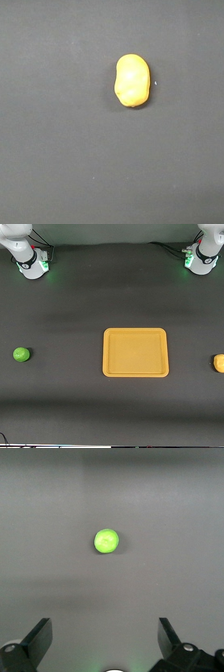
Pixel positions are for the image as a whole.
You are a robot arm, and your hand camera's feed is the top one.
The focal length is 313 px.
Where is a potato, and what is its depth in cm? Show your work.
Location: (133, 80)
Opposite edges: (132, 54), (132, 107)
Size in pixels = 107 - 54 = 53 px
Actual size ≈ 9.6 cm
Distance = focal length * actual size / size in pixels = 313 * 9.6 / 53 = 56.7 cm
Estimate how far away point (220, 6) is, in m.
0.577
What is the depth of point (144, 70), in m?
0.557
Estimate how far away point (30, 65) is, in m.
0.603
